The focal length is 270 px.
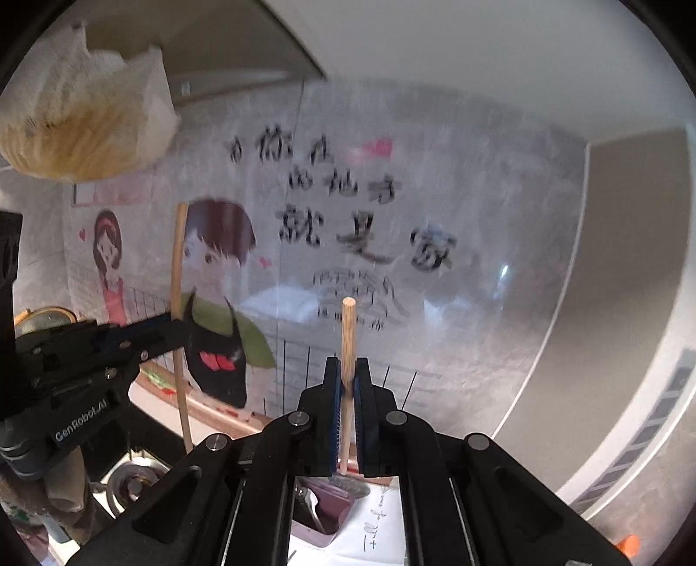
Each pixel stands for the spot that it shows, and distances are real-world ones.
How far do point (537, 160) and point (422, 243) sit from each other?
0.641 feet

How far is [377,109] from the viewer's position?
0.27 m

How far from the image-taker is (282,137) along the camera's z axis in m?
0.30

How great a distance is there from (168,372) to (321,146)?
1.930 ft

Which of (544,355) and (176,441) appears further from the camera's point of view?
(176,441)

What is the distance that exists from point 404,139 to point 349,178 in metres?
0.08

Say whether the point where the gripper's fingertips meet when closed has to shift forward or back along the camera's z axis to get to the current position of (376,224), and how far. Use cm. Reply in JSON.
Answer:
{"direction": "forward", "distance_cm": 18.7}

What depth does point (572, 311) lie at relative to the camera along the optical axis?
0.836 ft

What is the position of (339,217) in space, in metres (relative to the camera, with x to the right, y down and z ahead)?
(-0.008, -0.098, 0.323)

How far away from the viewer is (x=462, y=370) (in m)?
0.35

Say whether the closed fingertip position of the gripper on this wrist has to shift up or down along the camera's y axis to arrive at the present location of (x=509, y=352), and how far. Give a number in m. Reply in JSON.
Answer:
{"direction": "down", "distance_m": 0.045}

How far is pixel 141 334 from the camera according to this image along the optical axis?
118 millimetres

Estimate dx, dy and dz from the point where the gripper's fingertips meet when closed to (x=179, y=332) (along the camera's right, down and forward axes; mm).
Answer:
(-106, -14, 14)

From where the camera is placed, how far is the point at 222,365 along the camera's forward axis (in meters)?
0.46

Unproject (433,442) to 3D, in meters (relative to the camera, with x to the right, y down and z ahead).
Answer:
(0.025, 0.043, 0.067)

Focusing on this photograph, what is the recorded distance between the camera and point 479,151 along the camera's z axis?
0.844 feet

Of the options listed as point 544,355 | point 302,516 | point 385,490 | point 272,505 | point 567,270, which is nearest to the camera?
point 272,505

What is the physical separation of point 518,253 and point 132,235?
2.266 feet

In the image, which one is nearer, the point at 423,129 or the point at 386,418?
the point at 386,418

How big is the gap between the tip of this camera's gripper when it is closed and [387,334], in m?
0.24

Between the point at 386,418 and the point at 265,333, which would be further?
the point at 265,333

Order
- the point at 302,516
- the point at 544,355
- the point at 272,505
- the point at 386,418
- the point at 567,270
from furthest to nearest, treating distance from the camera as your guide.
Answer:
the point at 302,516 → the point at 544,355 → the point at 567,270 → the point at 386,418 → the point at 272,505

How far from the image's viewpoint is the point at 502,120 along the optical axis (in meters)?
0.23

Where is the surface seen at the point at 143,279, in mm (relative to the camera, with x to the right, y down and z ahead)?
(-431, -35, 450)

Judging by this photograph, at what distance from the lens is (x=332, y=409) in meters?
0.09

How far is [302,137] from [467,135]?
0.20 m

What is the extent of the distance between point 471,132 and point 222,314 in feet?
1.50
